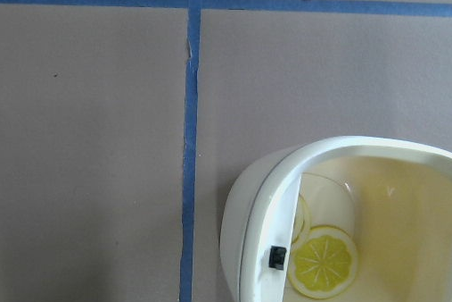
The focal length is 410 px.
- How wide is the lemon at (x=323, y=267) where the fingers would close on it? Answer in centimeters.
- Approx. 6.1 cm
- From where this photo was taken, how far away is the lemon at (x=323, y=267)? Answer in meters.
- Approx. 0.341 m
